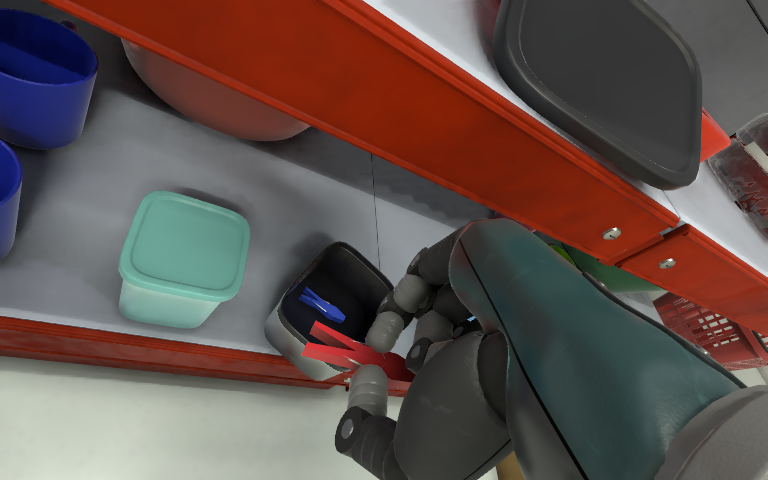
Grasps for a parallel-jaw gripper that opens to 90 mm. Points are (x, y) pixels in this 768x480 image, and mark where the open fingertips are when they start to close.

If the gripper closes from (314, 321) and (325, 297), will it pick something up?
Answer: Yes

